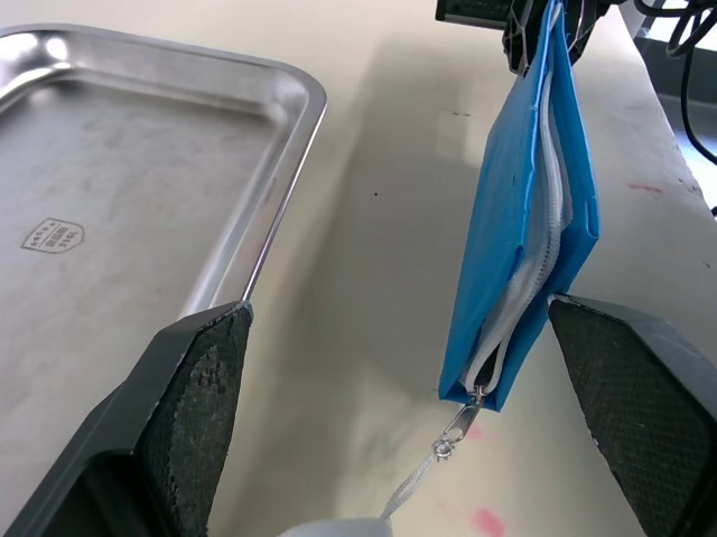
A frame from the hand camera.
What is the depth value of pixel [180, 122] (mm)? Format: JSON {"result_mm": 279}
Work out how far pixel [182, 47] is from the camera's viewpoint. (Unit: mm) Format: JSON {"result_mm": 271}
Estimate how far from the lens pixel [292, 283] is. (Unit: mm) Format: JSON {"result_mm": 199}
